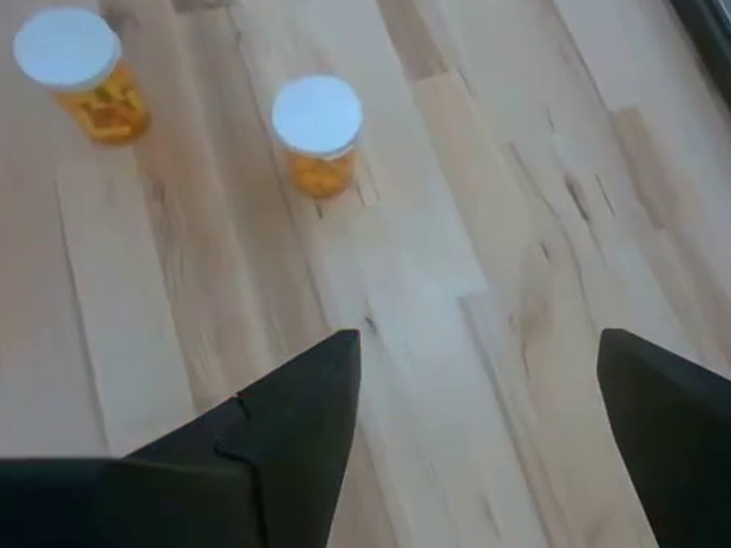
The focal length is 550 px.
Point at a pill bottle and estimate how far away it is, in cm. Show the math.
Position in the image: (67, 46)
Endpoints: (59, 102), (120, 40)
Span in pixels = sqrt((120 - 59)**2 + (102 - 40)**2) = 87 px
Physical span ~ 4.3 cm
Depth = focal length * physical span / span in pixels = 550 * 4.3 / 87 = 27.2 cm
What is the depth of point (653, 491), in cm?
8.5
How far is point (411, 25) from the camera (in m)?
0.376
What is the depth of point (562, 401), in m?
0.316
